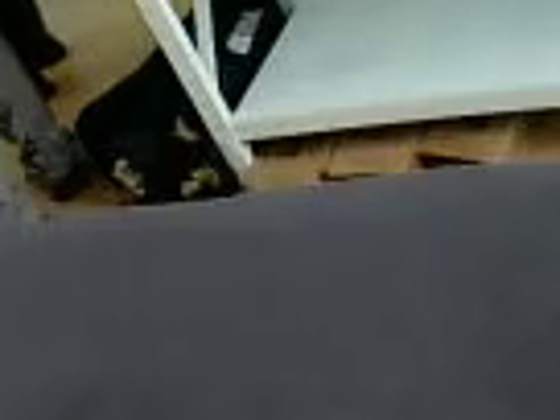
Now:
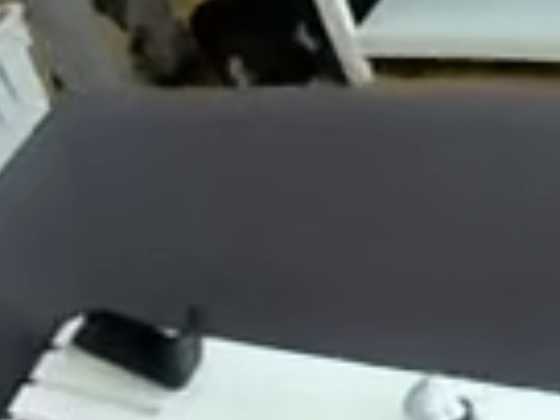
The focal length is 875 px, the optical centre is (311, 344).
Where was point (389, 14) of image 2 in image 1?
[262, 95]
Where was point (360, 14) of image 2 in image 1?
[234, 100]
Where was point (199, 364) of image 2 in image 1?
out of view
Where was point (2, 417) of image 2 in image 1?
out of view
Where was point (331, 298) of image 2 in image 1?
[122, 419]
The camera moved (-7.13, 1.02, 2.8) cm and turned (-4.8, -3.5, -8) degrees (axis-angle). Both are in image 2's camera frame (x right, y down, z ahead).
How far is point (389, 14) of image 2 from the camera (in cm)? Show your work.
Match in image 1: (262, 95)
Lens distortion: too large to triangulate
Depth ≈ 167.0 cm
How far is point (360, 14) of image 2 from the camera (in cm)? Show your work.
Match in image 1: (234, 100)
Lens distortion: too large to triangulate
Depth ≈ 170.1 cm
